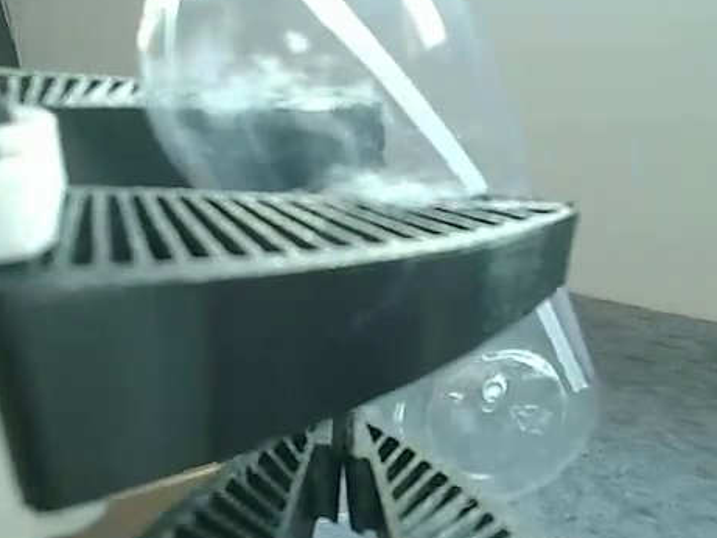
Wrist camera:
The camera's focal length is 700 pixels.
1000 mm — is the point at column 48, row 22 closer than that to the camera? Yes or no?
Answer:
Yes
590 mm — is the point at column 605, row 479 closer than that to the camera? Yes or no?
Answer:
Yes
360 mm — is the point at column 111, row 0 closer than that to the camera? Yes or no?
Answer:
No
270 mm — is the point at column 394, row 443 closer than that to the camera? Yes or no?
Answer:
Yes
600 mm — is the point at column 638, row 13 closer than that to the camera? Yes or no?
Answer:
Yes
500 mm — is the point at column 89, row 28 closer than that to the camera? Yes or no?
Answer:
No
